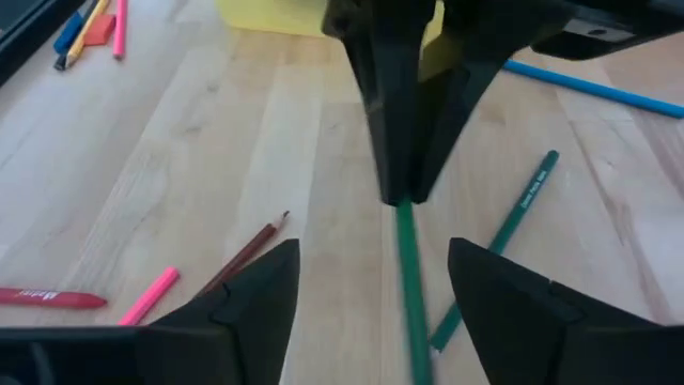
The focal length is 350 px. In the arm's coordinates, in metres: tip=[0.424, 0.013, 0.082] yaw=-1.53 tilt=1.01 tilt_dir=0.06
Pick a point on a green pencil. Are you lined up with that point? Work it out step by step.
Green pencil: pixel (447, 326)
Where the gripper would land if lowered vertically: (370, 335)
Error right in the image ~ 0.039 m
Error up in the image ~ 0.003 m
Image right, in the arm's axes = (cos(yaw), sin(yaw)) = (cos(-1.53), sin(-1.53)) = (0.041, -0.999)
Image up, in the arm's axes = (-sin(yaw), cos(yaw)) = (0.999, 0.041)
Move = error right * image right + error up * image up = 0.039 * (0.041, -0.999) + 0.003 * (0.999, 0.041) = (0.005, -0.039) m
Target = tip + move = (0.424, 0.013) + (0.005, -0.039) = (0.429, -0.026) m
Length of the move = sqrt(0.005**2 + (-0.039)**2) = 0.039 m
Lined up (within 0.02 m)? 0.039 >= 0.02, so no
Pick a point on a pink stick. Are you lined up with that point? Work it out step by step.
Pink stick: pixel (155, 292)
Where the gripper would land if lowered vertically: (370, 335)
Error right in the image ~ -0.118 m
Error up in the image ~ 0.022 m
Image right, in the arm's axes = (cos(yaw), sin(yaw)) = (cos(-1.53), sin(-1.53)) = (0.041, -0.999)
Image up, in the arm's axes = (-sin(yaw), cos(yaw)) = (0.999, 0.041)
Move = error right * image right + error up * image up = -0.118 * (0.041, -0.999) + 0.022 * (0.999, 0.041) = (0.017, 0.119) m
Target = tip + move = (0.424, 0.013) + (0.017, 0.119) = (0.441, 0.132) m
Length of the move = sqrt(0.017**2 + 0.119**2) = 0.120 m
Lined up (within 0.02 m)? 0.120 >= 0.02, so no
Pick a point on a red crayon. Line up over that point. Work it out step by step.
Red crayon: pixel (50, 298)
Where the gripper would land if lowered vertically: (370, 335)
Error right in the image ~ -0.176 m
Error up in the image ~ 0.018 m
Image right, in the arm's axes = (cos(yaw), sin(yaw)) = (cos(-1.53), sin(-1.53)) = (0.041, -0.999)
Image up, in the arm's axes = (-sin(yaw), cos(yaw)) = (0.999, 0.041)
Move = error right * image right + error up * image up = -0.176 * (0.041, -0.999) + 0.018 * (0.999, 0.041) = (0.011, 0.177) m
Target = tip + move = (0.424, 0.013) + (0.011, 0.177) = (0.435, 0.190) m
Length of the move = sqrt(0.011**2 + 0.177**2) = 0.177 m
Lined up before the move (within 0.02 m)? 0.177 >= 0.02, so no
